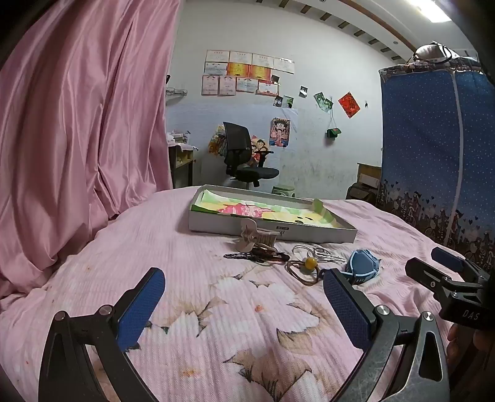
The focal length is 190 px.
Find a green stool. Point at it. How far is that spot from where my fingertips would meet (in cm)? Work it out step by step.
Where the fingertips would meet: at (244, 264), depth ≈ 13.1 cm
Green stool: at (287, 189), depth ≈ 219.3 cm
Ahead = object depth - fingertip depth = 219.3 - 13.1 = 206.2 cm
Right of the fingertips ≈ 51.3 cm
Down from the fingertips ≈ -34.2 cm
Distance = √(ahead² + right² + down²) = √(206.2² + 51.3² + (-34.2)²) = 215.2 cm
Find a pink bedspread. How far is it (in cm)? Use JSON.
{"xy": [236, 330], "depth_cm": 12.5}
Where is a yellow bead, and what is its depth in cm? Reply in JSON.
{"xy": [310, 263], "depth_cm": 25.8}
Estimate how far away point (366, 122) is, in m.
2.28
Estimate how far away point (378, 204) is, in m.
1.30
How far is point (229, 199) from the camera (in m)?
0.54
